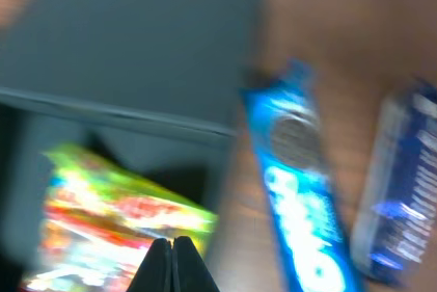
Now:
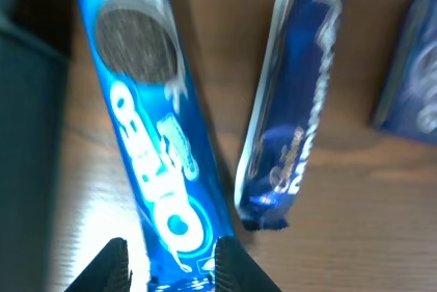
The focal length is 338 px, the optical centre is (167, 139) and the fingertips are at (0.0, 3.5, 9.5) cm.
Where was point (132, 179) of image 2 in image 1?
[277, 232]
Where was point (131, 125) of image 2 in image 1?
[280, 194]
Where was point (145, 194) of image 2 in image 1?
[287, 243]
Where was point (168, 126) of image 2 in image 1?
[306, 197]
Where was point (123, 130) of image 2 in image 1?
[272, 198]
